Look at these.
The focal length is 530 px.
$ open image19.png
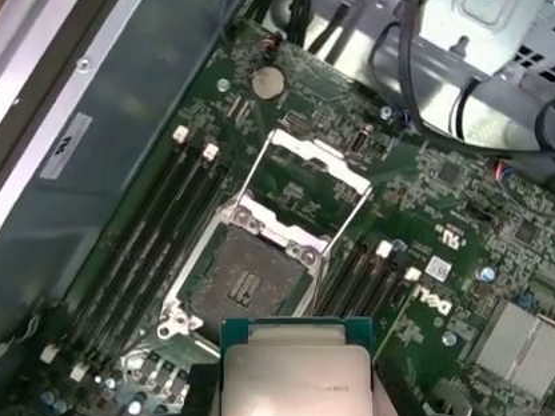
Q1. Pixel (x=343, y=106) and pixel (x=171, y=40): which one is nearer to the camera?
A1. Pixel (x=171, y=40).

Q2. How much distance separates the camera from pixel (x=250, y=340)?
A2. 156 millimeters.

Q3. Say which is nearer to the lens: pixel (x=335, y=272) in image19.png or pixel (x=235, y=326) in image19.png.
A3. Pixel (x=235, y=326) in image19.png.

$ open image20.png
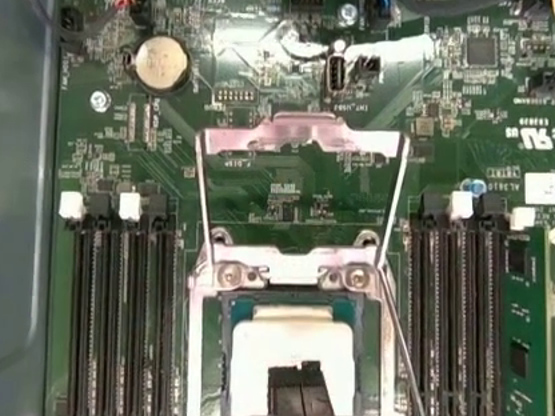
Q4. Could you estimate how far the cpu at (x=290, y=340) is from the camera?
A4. 191 millimeters.

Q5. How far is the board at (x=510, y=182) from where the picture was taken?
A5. 202 millimeters.

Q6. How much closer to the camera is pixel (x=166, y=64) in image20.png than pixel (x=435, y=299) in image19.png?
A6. 129 millimeters.

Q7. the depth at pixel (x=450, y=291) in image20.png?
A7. 197 millimeters.

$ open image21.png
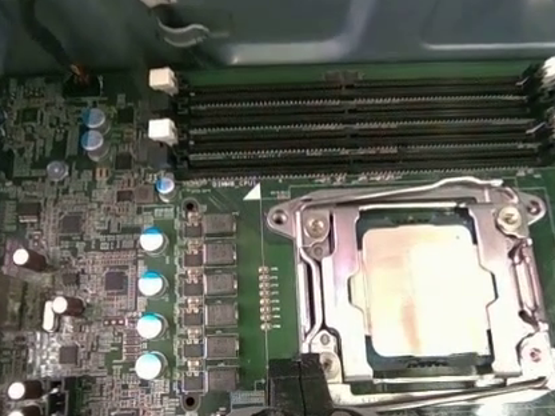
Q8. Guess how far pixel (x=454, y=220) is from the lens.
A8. 191 millimeters.

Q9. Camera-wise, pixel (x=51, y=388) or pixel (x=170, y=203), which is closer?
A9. Pixel (x=51, y=388).

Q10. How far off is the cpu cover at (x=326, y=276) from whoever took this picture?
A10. 183 millimeters.

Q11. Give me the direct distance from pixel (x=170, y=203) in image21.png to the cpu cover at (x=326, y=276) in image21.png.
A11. 62 millimeters.

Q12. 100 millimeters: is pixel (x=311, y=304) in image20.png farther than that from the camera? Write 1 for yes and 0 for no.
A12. 1

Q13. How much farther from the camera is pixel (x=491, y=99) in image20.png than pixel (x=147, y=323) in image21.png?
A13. 28 millimeters.

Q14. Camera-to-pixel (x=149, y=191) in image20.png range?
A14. 197 millimeters.

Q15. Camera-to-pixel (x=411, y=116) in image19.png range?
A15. 296 millimeters.

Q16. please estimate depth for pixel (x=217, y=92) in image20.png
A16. 200 millimeters.

